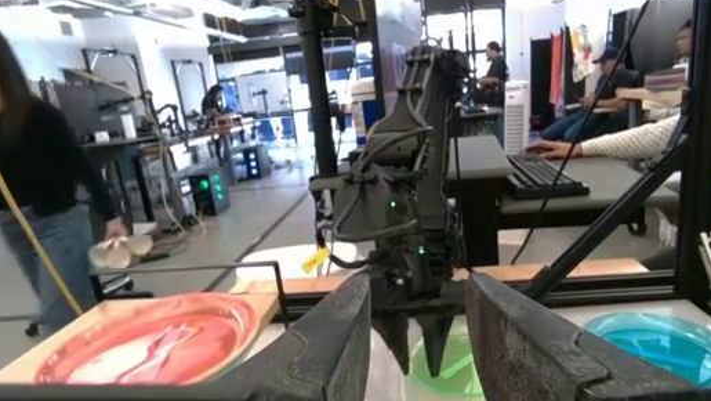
pixel (40, 324) camera range ... 2.69 m
pixel (514, 134) camera range ... 3.13 m
pixel (29, 310) camera range ... 2.90 m
